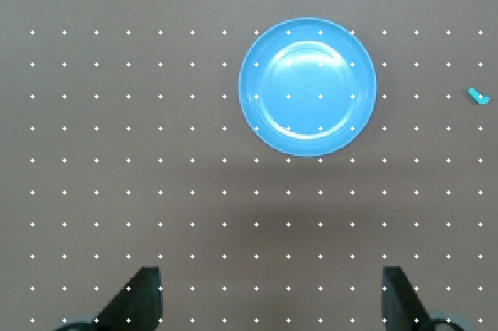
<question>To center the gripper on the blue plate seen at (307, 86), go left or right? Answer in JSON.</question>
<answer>{"estimate": "right"}</answer>
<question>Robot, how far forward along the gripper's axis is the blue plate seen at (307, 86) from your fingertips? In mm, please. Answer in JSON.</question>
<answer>{"estimate_mm": 398}</answer>
